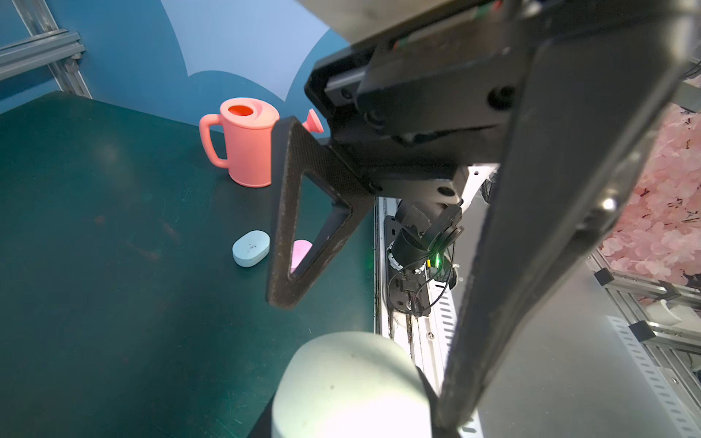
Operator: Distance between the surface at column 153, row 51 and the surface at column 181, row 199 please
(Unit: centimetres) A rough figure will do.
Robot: 31 cm
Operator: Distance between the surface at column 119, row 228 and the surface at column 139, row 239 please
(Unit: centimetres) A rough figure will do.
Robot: 3 cm
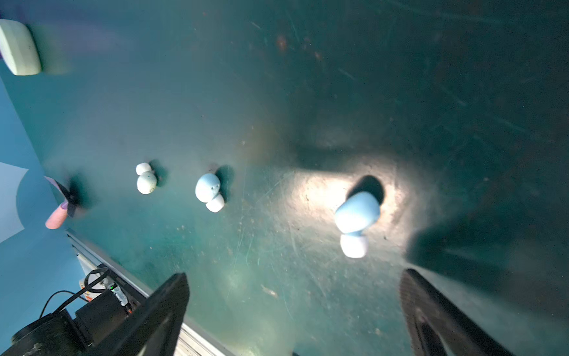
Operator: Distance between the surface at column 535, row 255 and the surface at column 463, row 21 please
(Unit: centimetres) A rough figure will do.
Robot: 8 cm
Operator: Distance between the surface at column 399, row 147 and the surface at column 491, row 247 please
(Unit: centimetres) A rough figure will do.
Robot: 5 cm
